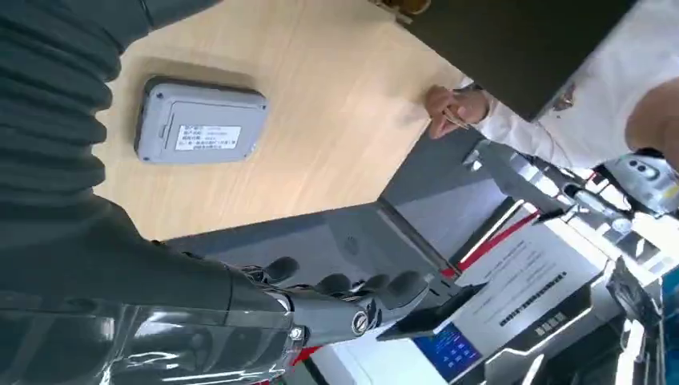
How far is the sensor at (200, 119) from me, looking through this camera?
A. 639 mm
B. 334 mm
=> B
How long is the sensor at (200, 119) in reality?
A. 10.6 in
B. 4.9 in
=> B
